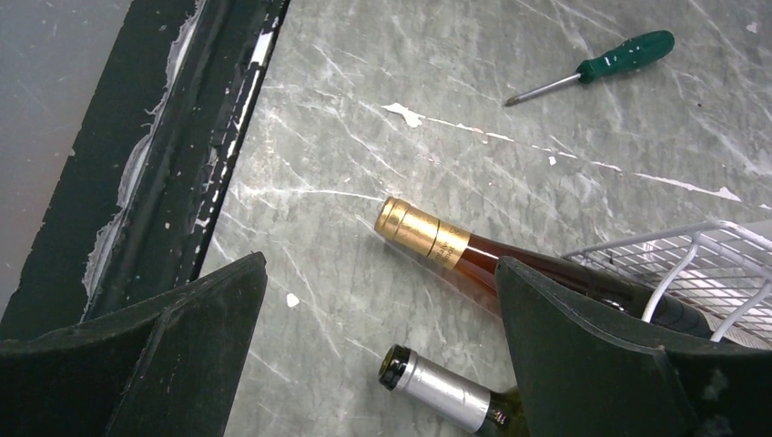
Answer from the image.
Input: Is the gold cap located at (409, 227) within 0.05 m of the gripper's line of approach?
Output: no
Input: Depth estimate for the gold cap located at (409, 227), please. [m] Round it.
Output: 0.27 m
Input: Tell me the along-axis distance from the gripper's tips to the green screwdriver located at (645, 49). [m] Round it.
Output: 0.25 m
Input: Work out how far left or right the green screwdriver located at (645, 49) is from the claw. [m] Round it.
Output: right by 0.22 m
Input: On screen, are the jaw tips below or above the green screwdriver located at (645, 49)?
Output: below
